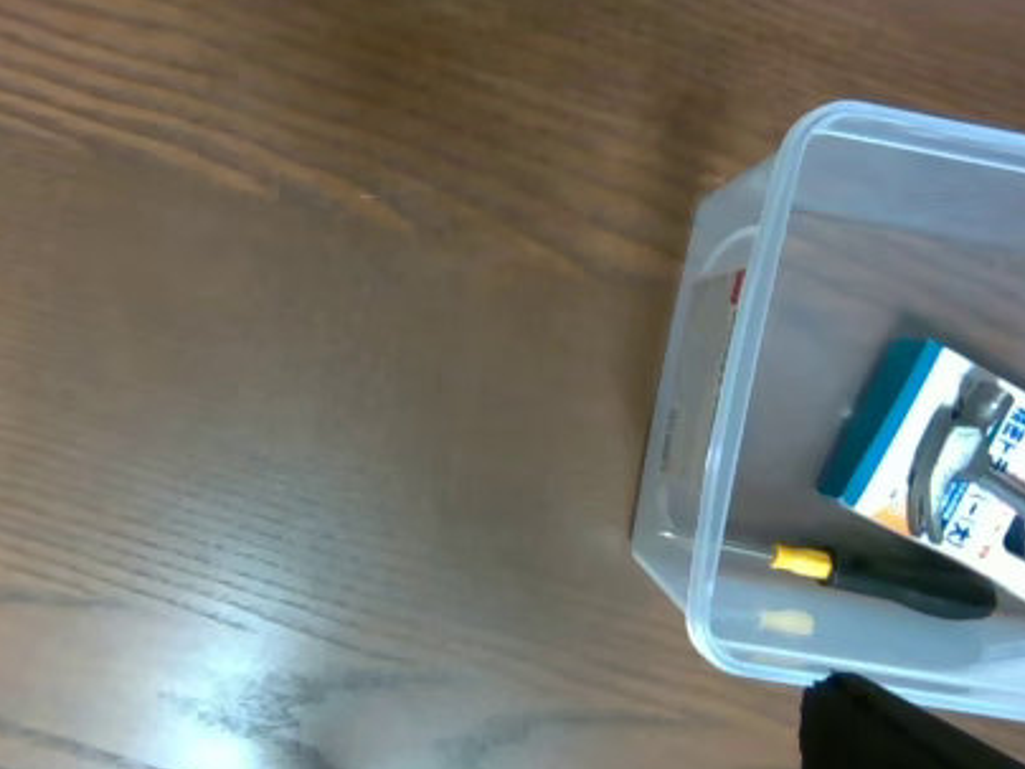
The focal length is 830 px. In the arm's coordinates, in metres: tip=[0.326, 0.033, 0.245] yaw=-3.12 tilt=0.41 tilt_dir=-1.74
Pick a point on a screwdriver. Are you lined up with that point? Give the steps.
Screwdriver: pixel (945, 590)
Where the gripper would land: (356, 468)
Error right in the picture ≈ 0.258 m
Error up in the picture ≈ -0.053 m
Picture right, in the arm's axes = (cos(yaw), sin(yaw)) = (cos(-3.12), sin(-3.12)) = (-1.000, -0.022)
Picture up, in the arm's axes = (-sin(yaw), cos(yaw)) = (0.022, -1.000)
Move = error right · picture right + error up · picture up = 0.258 · (-1.000, -0.022) + (-0.053) · (0.022, -1.000) = (-0.259, 0.047) m
New position = tip + move = (0.326, 0.033) + (-0.259, 0.047) = (0.067, 0.080) m
Length of the move = √((-0.259)² + 0.047²) = 0.263 m
Lined up (within 0.02 m)? 0.263 ≥ 0.02, so no
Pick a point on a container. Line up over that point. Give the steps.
Container: pixel (1013, 244)
Where the gripper would land: (356, 468)
Error right in the picture ≈ 0.287 m
Error up in the picture ≈ 0.099 m
Picture right, in the arm's axes = (cos(yaw), sin(yaw)) = (cos(-3.12), sin(-3.12)) = (-1.000, -0.022)
Picture up, in the arm's axes = (-sin(yaw), cos(yaw)) = (0.022, -1.000)
Move = error right · picture right + error up · picture up = 0.287 · (-1.000, -0.022) + 0.099 · (0.022, -1.000) = (-0.285, -0.105) m
New position = tip + move = (0.326, 0.033) + (-0.285, -0.105) = (0.041, -0.072) m
Length of the move = √((-0.285)² + (-0.105)²) = 0.304 m
Lined up already (within 0.02 m)? 0.304 ≥ 0.02, so no
